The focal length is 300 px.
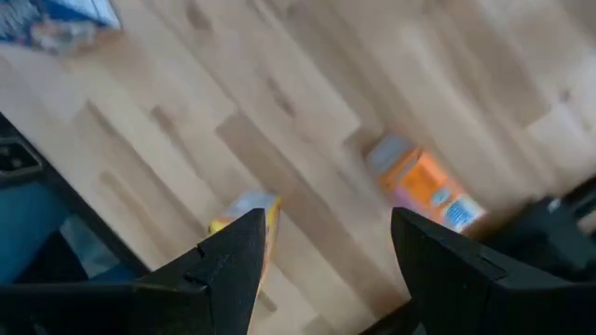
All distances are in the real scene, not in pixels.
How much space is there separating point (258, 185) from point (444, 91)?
0.750 feet

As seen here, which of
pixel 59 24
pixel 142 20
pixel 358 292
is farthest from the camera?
pixel 358 292

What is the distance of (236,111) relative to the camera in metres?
0.338

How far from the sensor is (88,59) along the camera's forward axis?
0.339 m

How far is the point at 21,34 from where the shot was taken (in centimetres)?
26.5

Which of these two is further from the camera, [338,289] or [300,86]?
[338,289]

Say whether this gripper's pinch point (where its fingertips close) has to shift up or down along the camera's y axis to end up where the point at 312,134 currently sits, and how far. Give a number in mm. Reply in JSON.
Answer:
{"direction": "up", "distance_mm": 56}

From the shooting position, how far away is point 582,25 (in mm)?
298

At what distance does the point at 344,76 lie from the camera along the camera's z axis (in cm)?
32.3

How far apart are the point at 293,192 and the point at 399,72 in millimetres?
175

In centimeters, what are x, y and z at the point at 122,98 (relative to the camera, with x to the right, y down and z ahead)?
(-20.8, -8.0, 34.4)

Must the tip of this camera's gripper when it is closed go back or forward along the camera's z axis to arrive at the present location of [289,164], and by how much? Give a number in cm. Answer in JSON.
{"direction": "forward", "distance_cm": 23.6}

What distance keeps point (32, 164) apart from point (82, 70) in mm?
122

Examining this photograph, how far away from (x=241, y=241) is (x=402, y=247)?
5.1cm

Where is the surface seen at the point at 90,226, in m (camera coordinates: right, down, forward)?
(-0.266, 0.074, 0.374)

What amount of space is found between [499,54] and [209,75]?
0.307 m

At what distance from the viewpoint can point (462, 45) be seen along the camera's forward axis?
0.309 metres

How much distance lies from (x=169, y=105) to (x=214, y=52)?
8.0cm

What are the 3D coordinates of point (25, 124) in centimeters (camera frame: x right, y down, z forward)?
(-33.3, -5.2, 35.8)

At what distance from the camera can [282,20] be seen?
31.7 centimetres

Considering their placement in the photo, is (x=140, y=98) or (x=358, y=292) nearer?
(x=140, y=98)

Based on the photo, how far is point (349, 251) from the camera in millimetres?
360

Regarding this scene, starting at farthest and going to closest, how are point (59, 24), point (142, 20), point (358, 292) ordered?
point (358, 292) > point (142, 20) > point (59, 24)

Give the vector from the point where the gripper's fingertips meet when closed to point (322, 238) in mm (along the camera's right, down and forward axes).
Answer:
(12, 66, 250)

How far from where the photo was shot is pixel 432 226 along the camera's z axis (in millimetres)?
87

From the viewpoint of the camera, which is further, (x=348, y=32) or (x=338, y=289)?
(x=338, y=289)

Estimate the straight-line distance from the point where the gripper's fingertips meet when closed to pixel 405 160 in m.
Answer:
0.127
